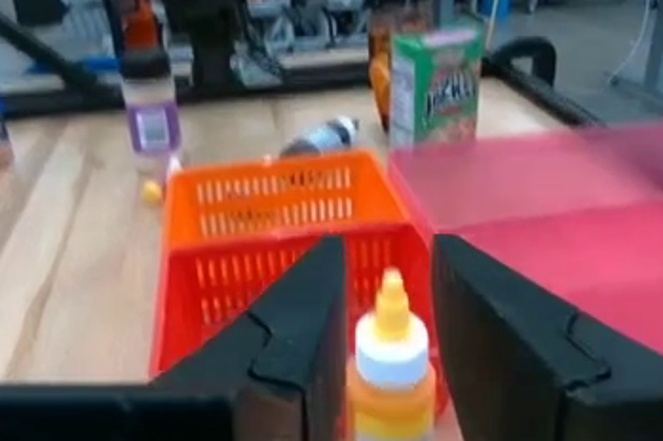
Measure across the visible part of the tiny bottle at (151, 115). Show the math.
Physical span ≈ 4.4 cm
Edges: (127, 118), (177, 112)
Span in pixels = √((177 - 127)² + (118 - 112)²) = 50 px
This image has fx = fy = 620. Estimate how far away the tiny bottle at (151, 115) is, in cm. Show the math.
Depth = focal length · physical span / span in pixels = 620 · 4.4 / 50 = 54.6 cm
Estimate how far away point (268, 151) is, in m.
0.625
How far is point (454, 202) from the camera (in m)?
0.473
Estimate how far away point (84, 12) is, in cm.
273.0
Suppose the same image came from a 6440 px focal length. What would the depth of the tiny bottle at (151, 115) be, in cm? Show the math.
Depth = focal length · physical span / span in pixels = 6440 · 4.4 / 50 = 566.7 cm
